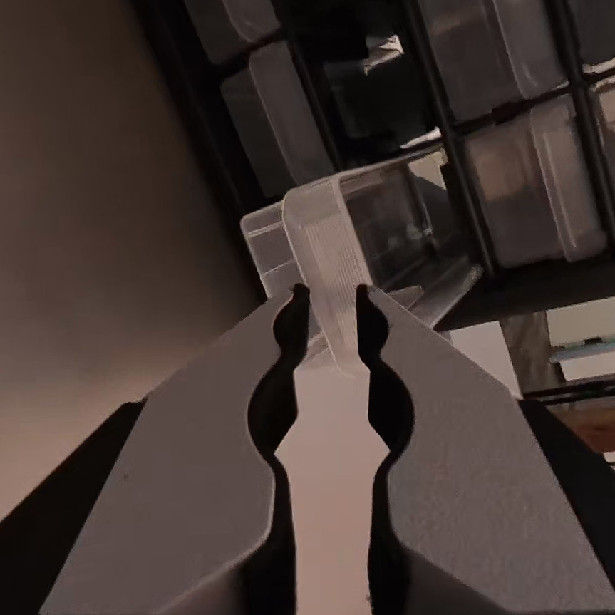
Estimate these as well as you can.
**Quick check: how far is pixel [142, 574] from pixel [410, 54]?
[a] 20.0 cm
[b] 11.7 cm
[c] 6.8 cm**
[a]

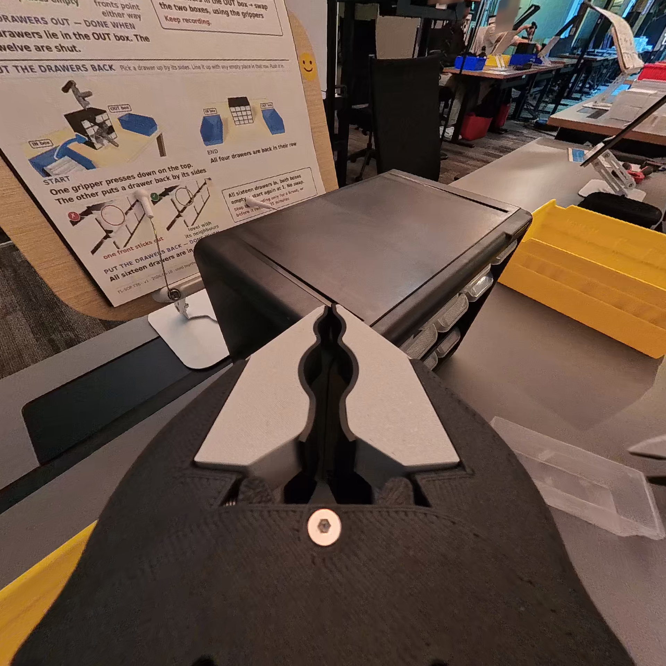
**Quick check: how far is the cabinet near [378, 234] from the loose drawer near [583, 493]?
[a] 102.9 cm
[b] 59.5 cm
[c] 177.8 cm
[d] 34.5 cm**
[d]

